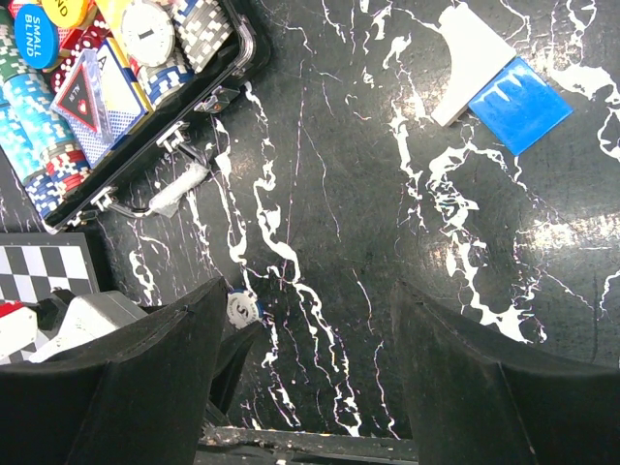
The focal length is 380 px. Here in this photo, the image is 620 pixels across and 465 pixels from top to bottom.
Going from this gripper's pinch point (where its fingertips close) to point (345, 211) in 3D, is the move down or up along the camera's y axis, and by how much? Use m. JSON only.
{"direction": "up", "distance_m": 0.038}

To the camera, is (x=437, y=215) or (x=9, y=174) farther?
(x=9, y=174)

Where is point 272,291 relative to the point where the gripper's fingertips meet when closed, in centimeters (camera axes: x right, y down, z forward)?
(-3.1, 2.7, 17.5)

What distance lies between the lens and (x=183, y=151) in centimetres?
28.9

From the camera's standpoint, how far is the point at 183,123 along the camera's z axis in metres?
0.281

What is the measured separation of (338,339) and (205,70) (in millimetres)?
223

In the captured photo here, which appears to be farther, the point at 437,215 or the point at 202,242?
the point at 202,242

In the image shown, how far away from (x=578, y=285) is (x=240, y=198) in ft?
0.802

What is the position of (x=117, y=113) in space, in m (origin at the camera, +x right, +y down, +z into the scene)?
(-0.155, -0.099, 0.303)

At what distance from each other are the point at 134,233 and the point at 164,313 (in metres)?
0.309

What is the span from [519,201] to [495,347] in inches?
7.05

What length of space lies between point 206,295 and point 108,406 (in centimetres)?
5.9

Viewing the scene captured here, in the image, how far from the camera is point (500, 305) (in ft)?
0.817

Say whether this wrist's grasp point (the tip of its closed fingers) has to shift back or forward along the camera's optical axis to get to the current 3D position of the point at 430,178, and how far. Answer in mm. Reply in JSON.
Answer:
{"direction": "forward", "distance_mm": 99}

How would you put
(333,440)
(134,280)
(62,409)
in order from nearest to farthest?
(62,409), (333,440), (134,280)

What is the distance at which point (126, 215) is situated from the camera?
1.159 ft

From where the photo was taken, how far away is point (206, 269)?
35.0cm

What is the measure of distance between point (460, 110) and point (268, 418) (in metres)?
0.316

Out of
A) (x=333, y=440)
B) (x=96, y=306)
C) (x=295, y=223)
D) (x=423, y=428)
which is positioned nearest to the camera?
(x=423, y=428)

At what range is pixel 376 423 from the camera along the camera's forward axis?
0.314 meters

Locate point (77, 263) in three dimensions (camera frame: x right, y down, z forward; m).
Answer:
(-0.246, 0.029, 0.397)

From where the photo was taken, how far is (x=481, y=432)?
2.74 inches

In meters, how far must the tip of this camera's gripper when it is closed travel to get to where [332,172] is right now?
0.143

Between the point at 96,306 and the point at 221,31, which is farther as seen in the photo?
the point at 221,31

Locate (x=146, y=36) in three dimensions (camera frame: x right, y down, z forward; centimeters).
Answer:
(-10.9, -13.3, 25.0)

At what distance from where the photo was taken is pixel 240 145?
302mm

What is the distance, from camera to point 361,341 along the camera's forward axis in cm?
30.0
